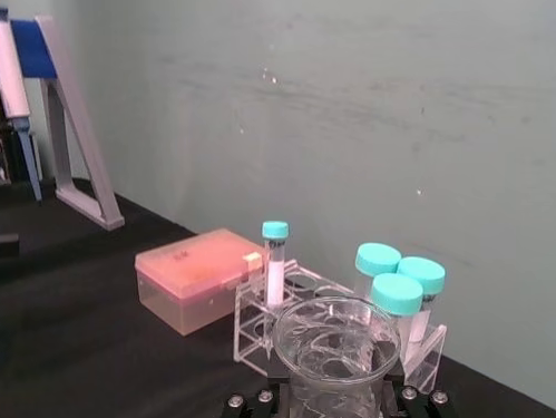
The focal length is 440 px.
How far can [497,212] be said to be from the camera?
611 mm

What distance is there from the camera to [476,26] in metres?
0.570

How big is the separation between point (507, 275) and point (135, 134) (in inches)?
38.06

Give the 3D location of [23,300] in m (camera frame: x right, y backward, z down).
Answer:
(-0.259, -0.461, 0.094)

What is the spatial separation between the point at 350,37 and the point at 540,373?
59.1cm

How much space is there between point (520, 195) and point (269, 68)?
1.619ft

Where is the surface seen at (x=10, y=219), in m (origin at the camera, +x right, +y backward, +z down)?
(-0.377, -0.636, 0.014)

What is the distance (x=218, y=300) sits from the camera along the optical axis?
17.12 inches

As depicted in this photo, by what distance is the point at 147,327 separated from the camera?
431mm

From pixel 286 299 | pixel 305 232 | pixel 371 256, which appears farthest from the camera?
pixel 305 232

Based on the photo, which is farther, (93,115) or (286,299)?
(93,115)

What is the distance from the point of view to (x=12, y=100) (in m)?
0.517

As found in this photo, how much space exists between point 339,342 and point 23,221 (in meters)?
0.609

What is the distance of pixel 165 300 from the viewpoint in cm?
42.4

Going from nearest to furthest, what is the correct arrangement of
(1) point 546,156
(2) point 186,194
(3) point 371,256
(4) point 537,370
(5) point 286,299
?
(3) point 371,256 → (5) point 286,299 → (1) point 546,156 → (4) point 537,370 → (2) point 186,194

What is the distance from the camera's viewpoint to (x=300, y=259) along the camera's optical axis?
0.897m

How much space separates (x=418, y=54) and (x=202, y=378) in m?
0.527

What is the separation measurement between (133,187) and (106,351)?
94.1cm

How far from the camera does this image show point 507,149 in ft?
1.910

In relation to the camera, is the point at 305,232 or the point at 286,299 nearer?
the point at 286,299

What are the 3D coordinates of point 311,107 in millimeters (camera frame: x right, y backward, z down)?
(61, -785, -182)

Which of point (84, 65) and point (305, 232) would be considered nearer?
point (305, 232)

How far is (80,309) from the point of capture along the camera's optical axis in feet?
1.480
